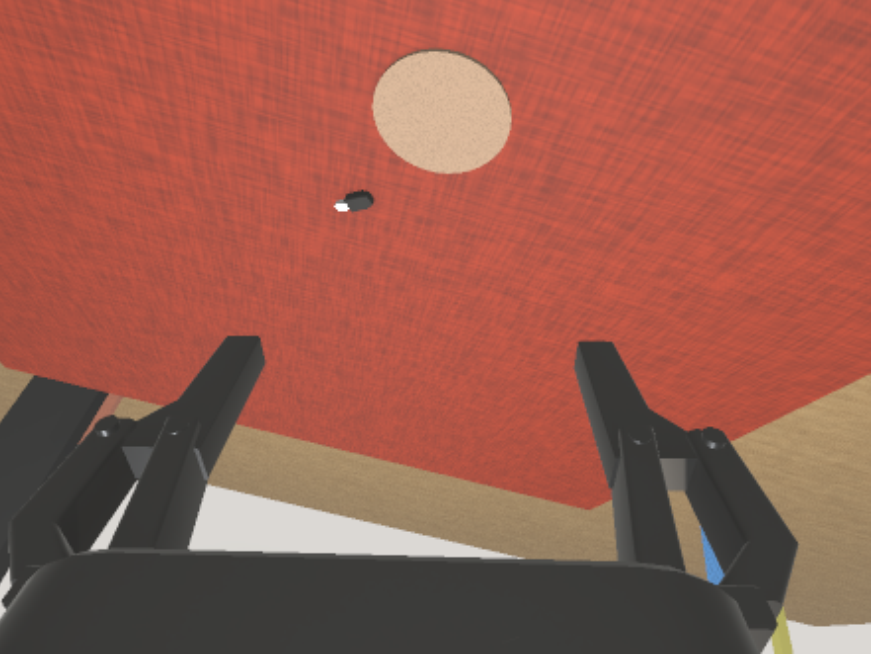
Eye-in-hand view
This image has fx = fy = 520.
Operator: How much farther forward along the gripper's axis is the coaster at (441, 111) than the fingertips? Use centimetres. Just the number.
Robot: 26.3
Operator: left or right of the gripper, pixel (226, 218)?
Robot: left
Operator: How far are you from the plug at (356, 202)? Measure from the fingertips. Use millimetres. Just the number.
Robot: 319
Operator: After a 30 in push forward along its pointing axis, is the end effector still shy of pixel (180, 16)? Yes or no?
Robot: No
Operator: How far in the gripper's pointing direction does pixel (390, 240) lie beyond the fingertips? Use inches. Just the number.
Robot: 12.9
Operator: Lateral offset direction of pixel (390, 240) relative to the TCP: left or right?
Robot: left
